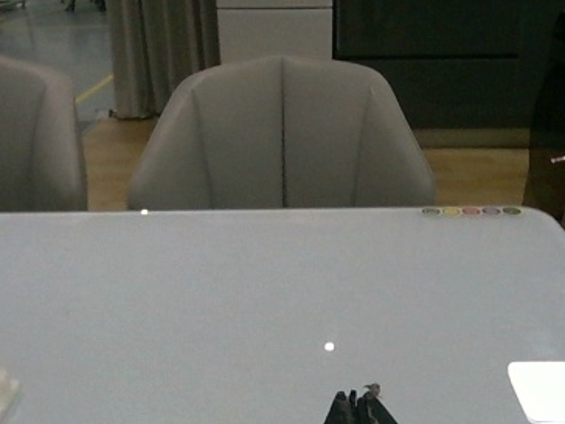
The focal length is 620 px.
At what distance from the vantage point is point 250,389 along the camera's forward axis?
54.2 cm

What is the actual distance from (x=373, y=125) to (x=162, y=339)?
54.4 centimetres

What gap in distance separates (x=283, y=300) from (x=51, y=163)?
511 millimetres

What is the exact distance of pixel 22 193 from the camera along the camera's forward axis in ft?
3.456

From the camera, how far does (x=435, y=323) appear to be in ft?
2.064

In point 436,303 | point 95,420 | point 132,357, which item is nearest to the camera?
point 95,420

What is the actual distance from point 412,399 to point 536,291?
0.243 meters

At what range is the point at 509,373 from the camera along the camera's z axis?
554 mm

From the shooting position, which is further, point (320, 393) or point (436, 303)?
point (436, 303)

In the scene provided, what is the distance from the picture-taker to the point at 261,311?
0.656 metres

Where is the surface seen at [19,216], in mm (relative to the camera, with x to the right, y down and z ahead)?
(-379, 7, 889)

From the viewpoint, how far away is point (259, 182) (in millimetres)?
1029

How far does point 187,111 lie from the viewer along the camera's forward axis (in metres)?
0.997

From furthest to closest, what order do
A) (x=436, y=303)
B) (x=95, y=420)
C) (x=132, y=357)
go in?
(x=436, y=303) > (x=132, y=357) > (x=95, y=420)

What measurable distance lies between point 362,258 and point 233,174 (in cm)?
34.2

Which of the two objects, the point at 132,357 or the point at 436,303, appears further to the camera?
the point at 436,303

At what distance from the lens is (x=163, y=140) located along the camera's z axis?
3.165ft

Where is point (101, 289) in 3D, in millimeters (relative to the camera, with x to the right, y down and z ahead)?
(-207, 89, 702)

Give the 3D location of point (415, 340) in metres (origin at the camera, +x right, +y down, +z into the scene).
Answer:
(0.131, 0.127, 0.602)

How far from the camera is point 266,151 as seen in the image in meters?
1.025

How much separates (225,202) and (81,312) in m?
0.407

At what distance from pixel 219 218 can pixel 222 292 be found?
0.654ft

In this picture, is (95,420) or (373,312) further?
(373,312)
